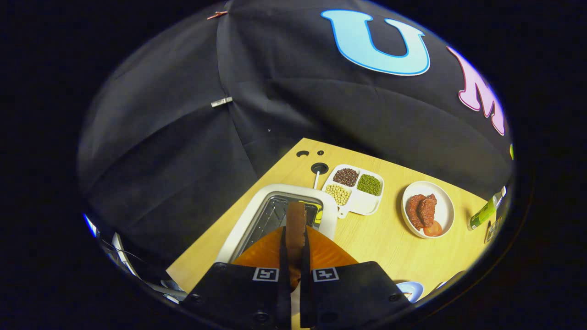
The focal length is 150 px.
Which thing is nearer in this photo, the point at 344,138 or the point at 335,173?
the point at 335,173

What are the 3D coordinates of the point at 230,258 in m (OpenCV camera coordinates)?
(-0.075, 0.112, 0.128)

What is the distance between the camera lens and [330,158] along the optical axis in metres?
0.49

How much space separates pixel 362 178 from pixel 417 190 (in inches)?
7.07

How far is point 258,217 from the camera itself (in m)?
0.18

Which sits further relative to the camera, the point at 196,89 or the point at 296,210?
the point at 196,89

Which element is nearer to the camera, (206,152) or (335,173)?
(335,173)

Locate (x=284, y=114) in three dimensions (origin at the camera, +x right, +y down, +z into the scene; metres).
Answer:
(-0.056, -0.272, 0.587)

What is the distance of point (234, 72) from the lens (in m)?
0.45

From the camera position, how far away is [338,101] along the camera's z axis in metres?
0.43

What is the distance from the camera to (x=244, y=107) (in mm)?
587

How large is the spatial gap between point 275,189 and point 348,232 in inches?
8.12

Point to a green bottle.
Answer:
(484,213)

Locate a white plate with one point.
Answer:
[442, 201]

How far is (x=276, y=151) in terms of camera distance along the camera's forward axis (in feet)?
2.58

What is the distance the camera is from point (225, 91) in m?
0.51

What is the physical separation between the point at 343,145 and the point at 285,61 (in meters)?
0.43

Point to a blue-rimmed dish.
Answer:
(412, 289)

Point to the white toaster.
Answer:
[275, 190]

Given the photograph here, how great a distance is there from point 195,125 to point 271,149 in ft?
1.34

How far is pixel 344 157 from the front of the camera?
485 mm

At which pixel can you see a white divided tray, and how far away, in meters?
(362,206), 0.327 meters
